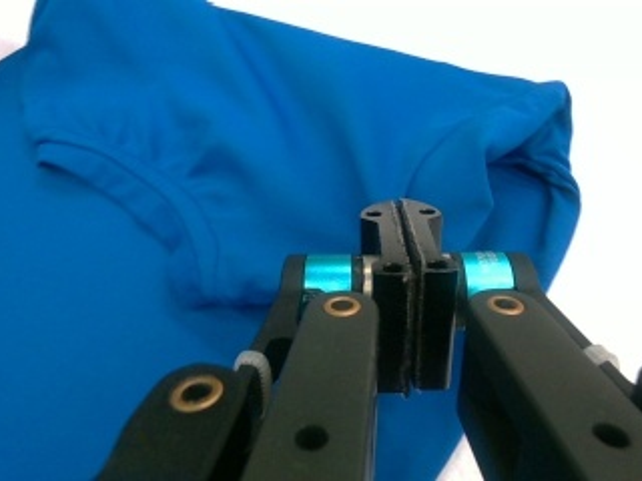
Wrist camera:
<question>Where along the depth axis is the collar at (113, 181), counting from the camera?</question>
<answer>19.9 centimetres from the camera.</answer>
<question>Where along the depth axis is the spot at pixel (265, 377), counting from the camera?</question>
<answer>6.7 centimetres from the camera.</answer>
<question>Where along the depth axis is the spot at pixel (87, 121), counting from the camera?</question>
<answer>22.0 centimetres from the camera.</answer>
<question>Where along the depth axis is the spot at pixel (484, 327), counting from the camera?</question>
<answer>6.7 centimetres from the camera.</answer>
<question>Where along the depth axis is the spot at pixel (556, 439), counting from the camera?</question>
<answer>4.7 centimetres from the camera.</answer>
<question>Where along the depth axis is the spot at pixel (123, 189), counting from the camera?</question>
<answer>19.6 centimetres from the camera.</answer>
